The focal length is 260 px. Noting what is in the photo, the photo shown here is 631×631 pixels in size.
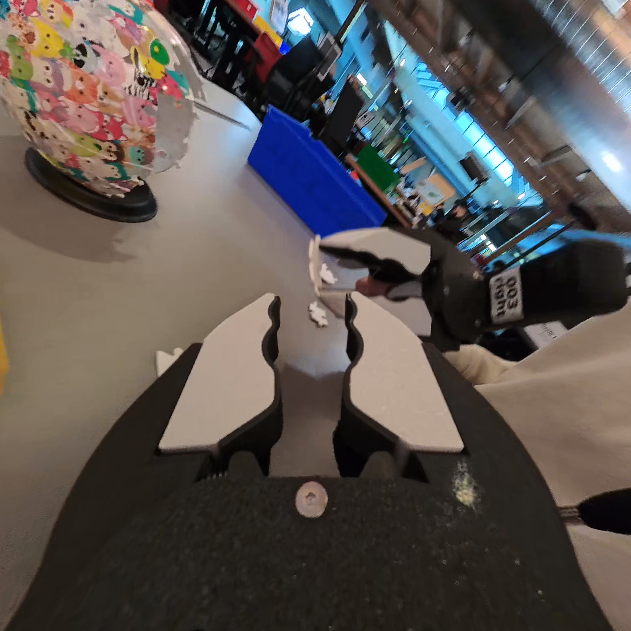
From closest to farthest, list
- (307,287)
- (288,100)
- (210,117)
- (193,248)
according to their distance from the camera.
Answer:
(193,248) < (307,287) < (210,117) < (288,100)

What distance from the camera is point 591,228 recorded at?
3712 millimetres

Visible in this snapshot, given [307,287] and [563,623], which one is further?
[307,287]

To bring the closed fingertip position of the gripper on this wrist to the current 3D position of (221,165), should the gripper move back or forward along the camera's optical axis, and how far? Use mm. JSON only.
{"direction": "forward", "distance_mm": 290}

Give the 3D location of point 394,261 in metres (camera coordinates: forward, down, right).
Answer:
(0.190, -0.039, 0.057)

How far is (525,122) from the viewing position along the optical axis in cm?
493.9

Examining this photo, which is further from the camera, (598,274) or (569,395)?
(569,395)

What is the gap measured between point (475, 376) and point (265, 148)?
51.2 centimetres

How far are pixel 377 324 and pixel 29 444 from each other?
0.16m

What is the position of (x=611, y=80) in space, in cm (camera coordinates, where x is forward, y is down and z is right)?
(248.7, -220.6, 278.3)

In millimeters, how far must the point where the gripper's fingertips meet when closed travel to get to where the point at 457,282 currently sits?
133

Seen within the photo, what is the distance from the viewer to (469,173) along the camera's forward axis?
2.43 meters

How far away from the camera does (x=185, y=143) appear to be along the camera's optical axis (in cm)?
25.3

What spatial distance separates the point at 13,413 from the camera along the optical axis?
121 millimetres

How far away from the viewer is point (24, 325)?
0.14 meters

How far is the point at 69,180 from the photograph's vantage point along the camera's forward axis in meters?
0.20

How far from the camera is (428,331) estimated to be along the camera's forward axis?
0.635ft

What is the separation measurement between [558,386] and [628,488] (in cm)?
7.8

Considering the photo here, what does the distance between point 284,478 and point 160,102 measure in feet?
0.74

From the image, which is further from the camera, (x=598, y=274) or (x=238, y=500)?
(x=598, y=274)

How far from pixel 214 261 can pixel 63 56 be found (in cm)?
16.3

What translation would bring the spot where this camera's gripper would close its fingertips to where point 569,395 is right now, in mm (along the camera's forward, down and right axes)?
(86, 79, 221)

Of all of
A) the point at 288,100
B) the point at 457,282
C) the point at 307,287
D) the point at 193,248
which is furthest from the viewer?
the point at 288,100

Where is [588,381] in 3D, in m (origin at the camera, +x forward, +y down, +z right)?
(0.224, 0.056, 0.231)

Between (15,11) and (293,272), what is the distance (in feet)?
0.95

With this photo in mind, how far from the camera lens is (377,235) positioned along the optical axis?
0.601 ft

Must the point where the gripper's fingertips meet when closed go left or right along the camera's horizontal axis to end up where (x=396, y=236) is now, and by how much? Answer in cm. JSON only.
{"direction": "right", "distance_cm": 6.0}
